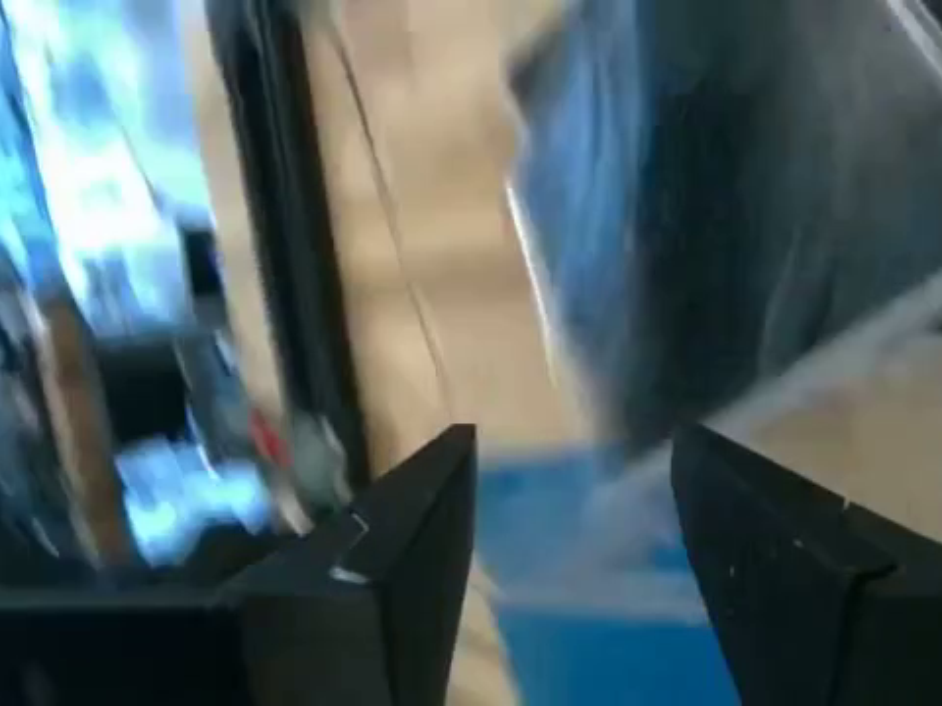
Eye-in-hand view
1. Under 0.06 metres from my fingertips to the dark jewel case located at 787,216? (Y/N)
N
